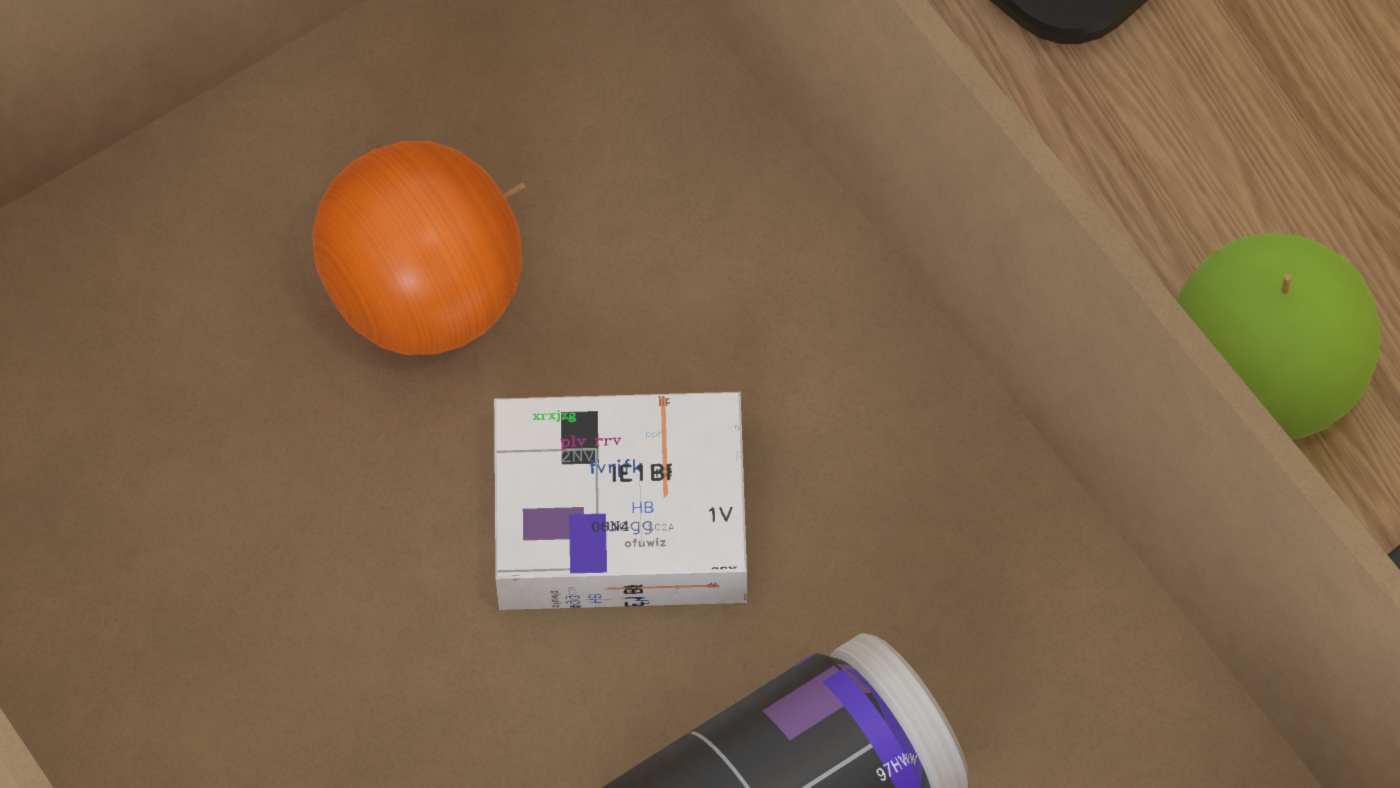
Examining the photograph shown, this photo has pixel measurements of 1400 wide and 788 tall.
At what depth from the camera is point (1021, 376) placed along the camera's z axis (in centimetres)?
165.8

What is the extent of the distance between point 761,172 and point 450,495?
175 millimetres

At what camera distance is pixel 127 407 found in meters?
1.683

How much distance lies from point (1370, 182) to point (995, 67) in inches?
5.83

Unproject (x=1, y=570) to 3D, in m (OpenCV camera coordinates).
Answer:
(-0.251, 0.063, 1.654)

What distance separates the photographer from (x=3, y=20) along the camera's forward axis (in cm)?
162.5

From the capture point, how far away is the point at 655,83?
5.721 ft

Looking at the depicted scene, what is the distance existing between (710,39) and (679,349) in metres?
0.133

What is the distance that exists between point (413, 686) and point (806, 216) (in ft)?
0.776

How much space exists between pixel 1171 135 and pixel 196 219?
14.47 inches

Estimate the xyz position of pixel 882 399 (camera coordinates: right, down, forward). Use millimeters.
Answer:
(67, 2, 1682)

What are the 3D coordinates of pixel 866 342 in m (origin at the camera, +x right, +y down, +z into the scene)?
(0.061, -0.019, 1.692)

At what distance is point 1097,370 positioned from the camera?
1.585m

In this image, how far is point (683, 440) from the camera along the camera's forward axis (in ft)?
5.392

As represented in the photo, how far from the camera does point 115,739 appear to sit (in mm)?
1624

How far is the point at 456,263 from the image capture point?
64.31 inches

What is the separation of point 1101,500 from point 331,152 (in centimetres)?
32.0

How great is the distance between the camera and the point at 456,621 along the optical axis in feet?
5.390
